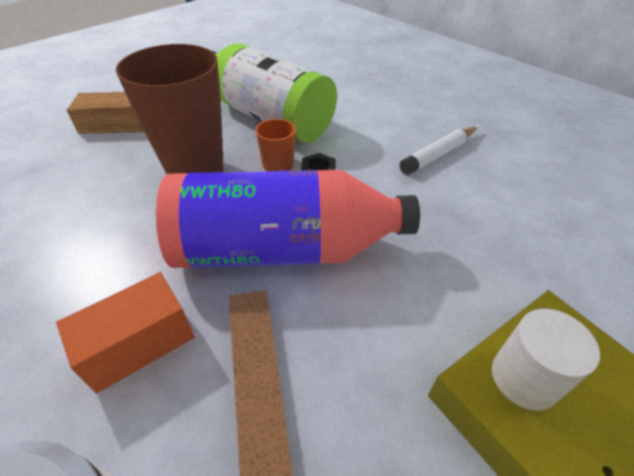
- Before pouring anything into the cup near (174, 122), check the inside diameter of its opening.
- 2.9 in
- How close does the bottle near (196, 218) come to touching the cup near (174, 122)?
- 1.5 in
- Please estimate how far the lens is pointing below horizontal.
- 47 deg
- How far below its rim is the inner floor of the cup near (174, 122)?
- 4.0 in
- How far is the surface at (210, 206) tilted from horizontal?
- 31 deg
